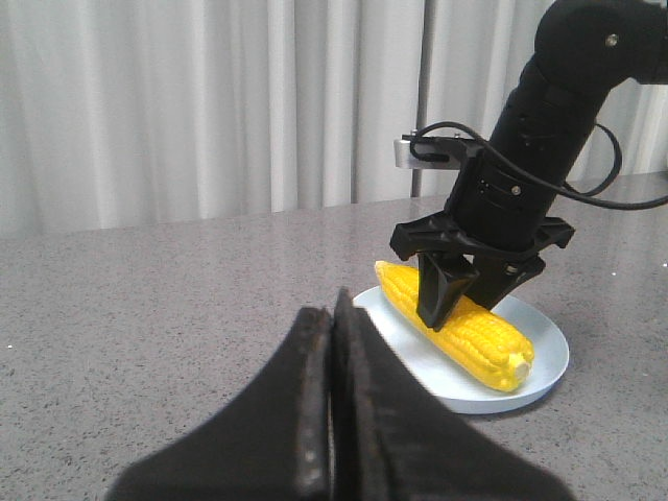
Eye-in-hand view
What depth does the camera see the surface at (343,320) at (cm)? ~10.8 centimeters.
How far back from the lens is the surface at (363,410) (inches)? ~2.8 inches.
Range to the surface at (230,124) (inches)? ~29.1 inches.
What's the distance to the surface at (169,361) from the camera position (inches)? ~16.4 inches.
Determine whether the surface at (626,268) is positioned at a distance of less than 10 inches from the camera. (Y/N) N.
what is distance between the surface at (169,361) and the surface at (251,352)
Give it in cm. ~6.5 centimeters.
